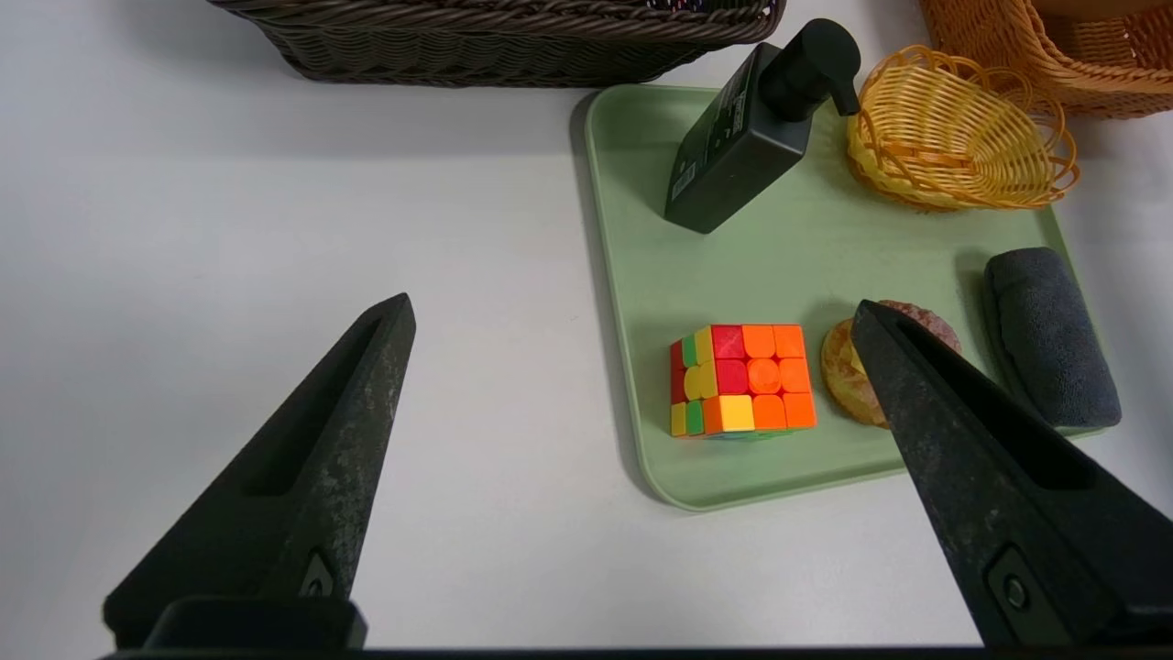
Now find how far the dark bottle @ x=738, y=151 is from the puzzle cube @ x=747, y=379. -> around 11.4 cm
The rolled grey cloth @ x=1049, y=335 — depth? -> around 38.4 cm
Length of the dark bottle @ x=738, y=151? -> around 13.6 cm
